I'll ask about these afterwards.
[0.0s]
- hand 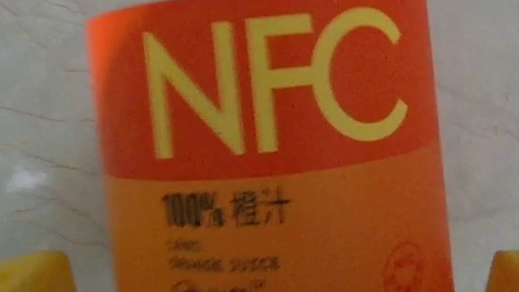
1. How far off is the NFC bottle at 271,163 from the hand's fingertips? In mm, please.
about 39 mm
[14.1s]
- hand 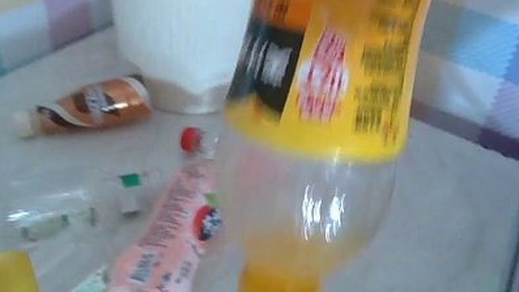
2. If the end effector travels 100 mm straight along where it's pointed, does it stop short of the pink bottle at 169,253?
yes
